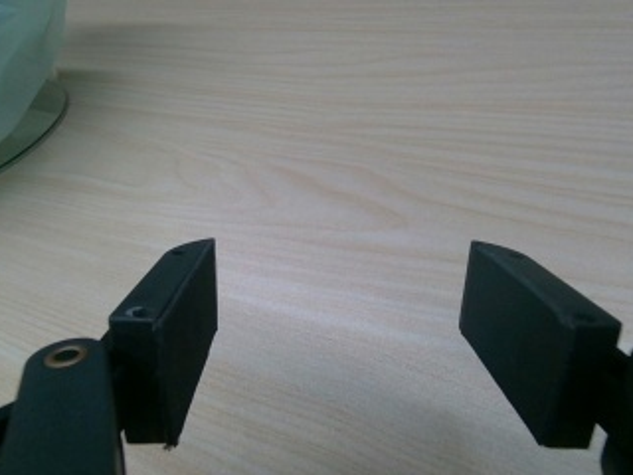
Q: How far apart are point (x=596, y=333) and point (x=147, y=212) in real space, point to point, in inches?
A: 6.7
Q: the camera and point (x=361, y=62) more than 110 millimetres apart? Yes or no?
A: yes
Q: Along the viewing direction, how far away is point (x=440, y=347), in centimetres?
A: 12.8
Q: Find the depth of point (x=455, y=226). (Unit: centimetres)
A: 15.9
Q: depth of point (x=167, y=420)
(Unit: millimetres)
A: 69
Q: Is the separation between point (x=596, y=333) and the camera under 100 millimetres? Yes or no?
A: yes
